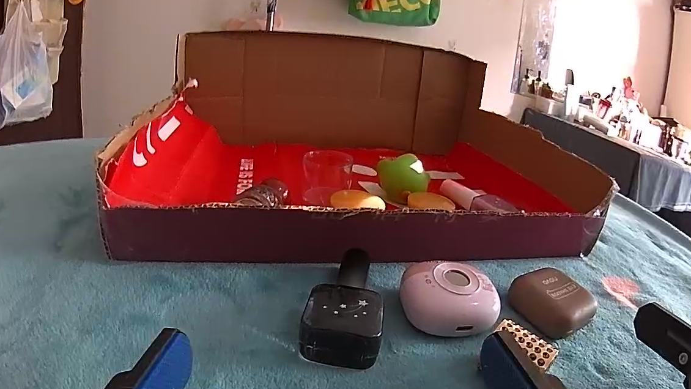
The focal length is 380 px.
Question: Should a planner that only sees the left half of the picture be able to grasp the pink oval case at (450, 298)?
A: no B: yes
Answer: A: no

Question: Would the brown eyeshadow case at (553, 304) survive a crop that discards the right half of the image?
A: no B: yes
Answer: A: no

